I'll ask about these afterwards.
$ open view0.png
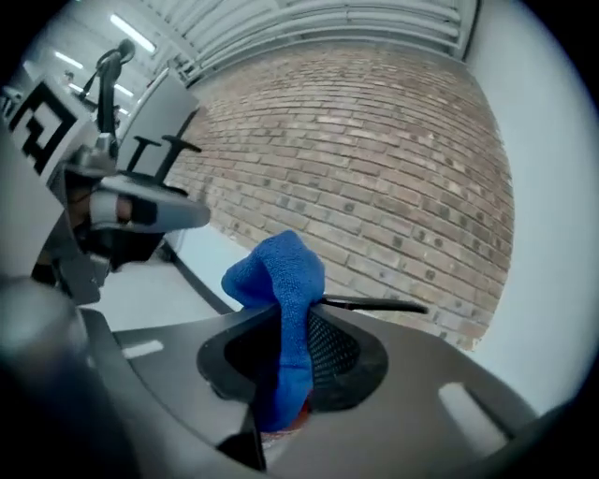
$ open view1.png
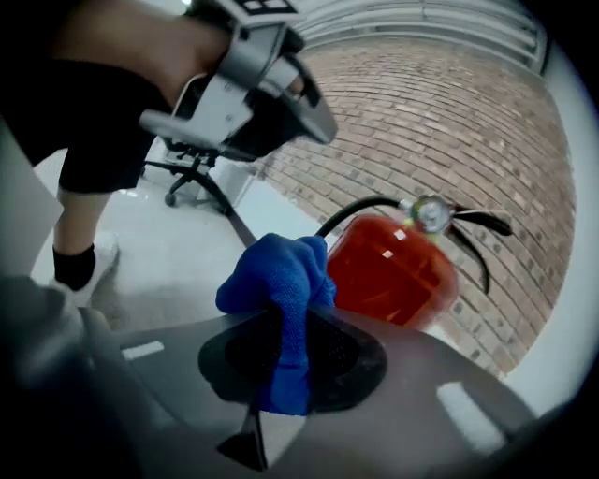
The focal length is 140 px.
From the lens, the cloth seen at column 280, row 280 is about 9.4 cm away.
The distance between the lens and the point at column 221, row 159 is 125.8 cm.
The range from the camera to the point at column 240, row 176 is 95.5 cm.
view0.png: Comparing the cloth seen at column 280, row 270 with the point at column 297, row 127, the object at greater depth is the point at column 297, row 127.
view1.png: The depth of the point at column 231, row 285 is 10.0 cm.
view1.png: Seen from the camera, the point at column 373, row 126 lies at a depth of 50.8 cm.
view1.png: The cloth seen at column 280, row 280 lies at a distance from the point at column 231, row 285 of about 4.0 cm.
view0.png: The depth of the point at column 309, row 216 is 52.4 cm.
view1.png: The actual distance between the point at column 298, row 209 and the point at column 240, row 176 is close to 60.8 cm.
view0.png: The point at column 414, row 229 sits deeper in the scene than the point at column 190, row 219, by 29.5 cm.
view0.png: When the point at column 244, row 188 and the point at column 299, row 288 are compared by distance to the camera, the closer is the point at column 299, row 288.
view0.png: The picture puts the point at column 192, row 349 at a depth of 4.0 cm.
